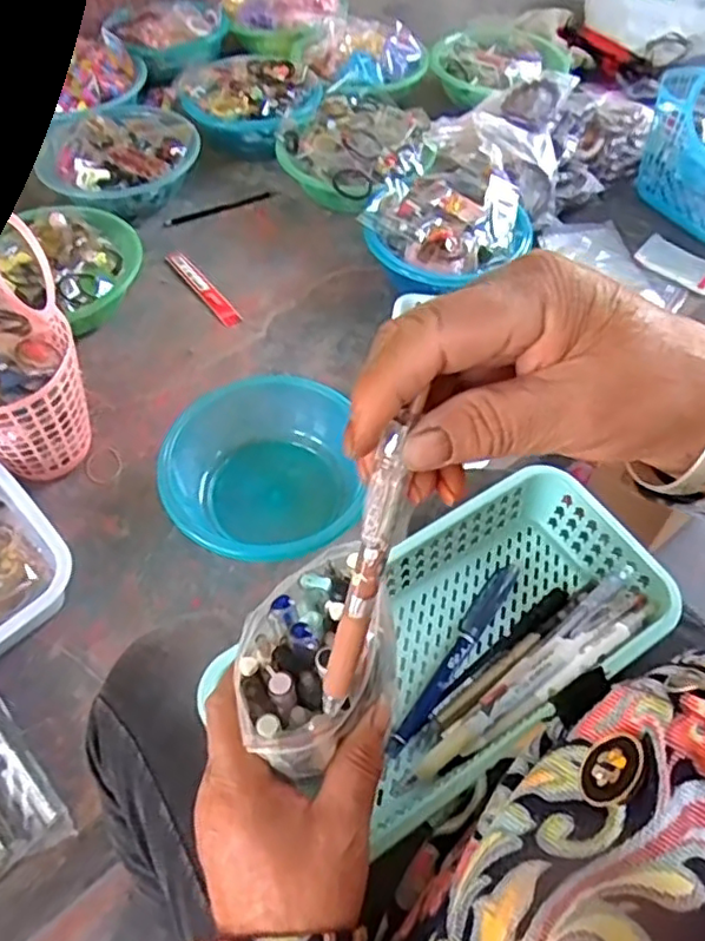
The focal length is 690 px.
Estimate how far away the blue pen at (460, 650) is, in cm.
42.1
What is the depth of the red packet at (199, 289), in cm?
98.0
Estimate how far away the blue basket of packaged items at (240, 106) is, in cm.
114.5
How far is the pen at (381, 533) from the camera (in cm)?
23.6
